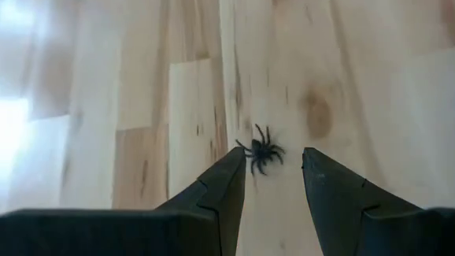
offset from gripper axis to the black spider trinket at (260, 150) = Left 6 mm, down 27 mm
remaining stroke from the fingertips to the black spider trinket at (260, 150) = 61 mm
